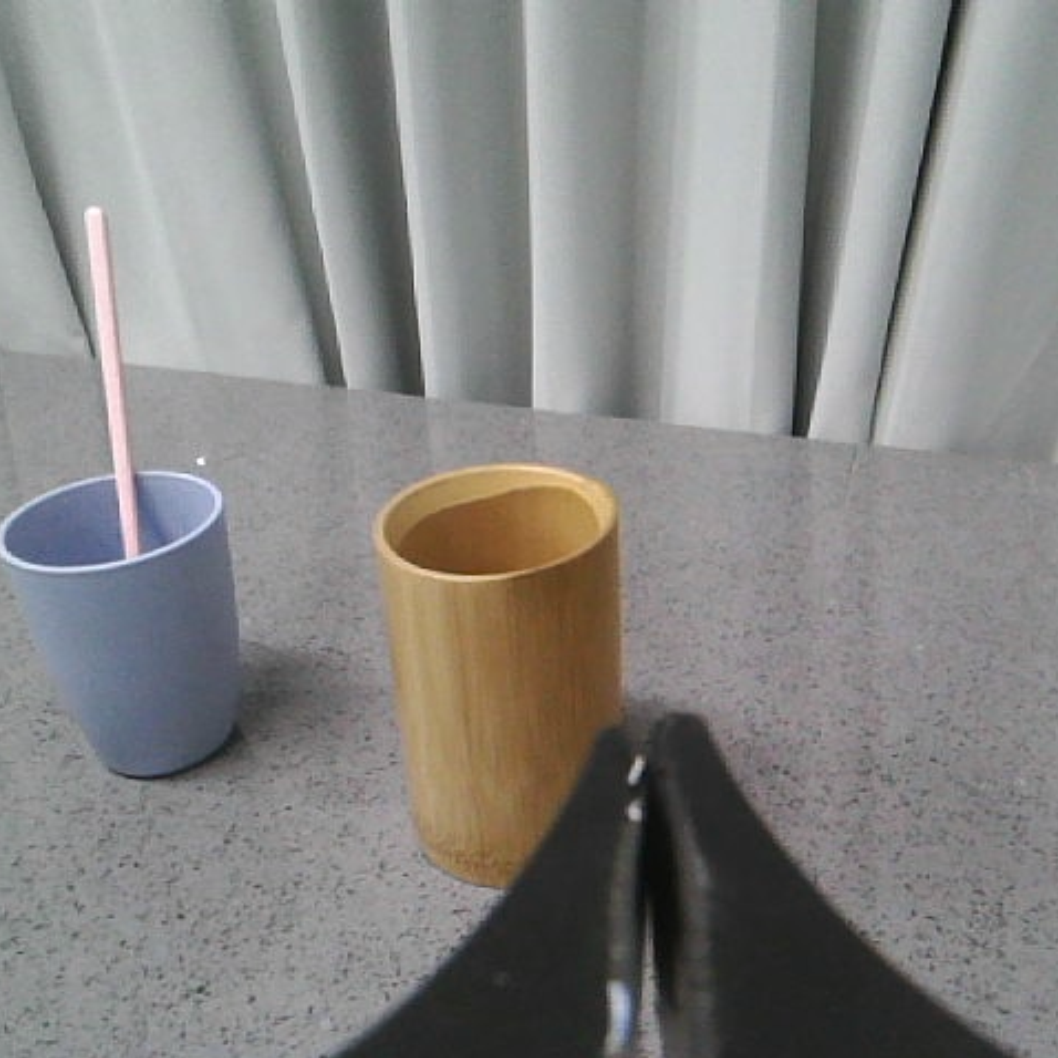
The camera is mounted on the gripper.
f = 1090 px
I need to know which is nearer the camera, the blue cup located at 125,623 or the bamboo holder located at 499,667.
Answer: bamboo holder
